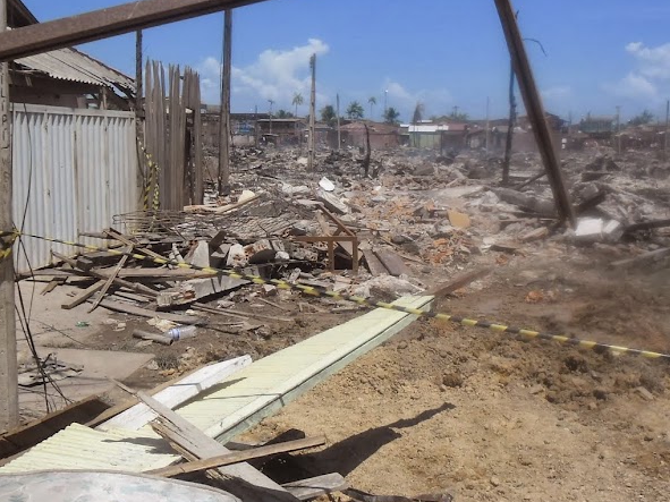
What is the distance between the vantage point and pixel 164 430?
129 inches

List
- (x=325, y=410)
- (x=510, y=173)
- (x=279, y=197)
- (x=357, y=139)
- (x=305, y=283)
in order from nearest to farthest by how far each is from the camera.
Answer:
(x=325, y=410) → (x=305, y=283) → (x=279, y=197) → (x=510, y=173) → (x=357, y=139)

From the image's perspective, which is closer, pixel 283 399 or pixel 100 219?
pixel 283 399

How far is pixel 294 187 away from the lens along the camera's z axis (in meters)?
22.2

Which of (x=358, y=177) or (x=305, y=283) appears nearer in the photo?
(x=305, y=283)

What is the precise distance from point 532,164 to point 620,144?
25.9 feet

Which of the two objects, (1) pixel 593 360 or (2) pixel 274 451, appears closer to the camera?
(2) pixel 274 451

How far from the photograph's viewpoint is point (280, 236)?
431 inches

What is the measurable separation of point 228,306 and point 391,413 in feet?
13.2

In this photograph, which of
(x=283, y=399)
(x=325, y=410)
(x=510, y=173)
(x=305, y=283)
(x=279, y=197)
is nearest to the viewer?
(x=283, y=399)

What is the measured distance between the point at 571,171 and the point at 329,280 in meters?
14.1

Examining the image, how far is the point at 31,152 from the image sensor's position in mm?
9421

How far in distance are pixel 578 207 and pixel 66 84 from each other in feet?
39.8

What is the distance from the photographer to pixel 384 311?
5.86 metres

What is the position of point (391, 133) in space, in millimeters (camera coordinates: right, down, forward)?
(4409, -9128, 52869)

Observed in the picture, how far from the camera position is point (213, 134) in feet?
86.5

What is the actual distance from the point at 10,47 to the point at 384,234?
459 inches

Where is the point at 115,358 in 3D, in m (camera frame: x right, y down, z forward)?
(-2.12, 1.04, 6.92)

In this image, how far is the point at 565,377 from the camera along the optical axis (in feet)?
18.2

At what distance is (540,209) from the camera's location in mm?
15167

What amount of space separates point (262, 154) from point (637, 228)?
26431mm

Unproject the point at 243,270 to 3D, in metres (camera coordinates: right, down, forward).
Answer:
(-1.28, 0.26, 9.86)

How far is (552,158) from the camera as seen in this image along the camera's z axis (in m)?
3.20
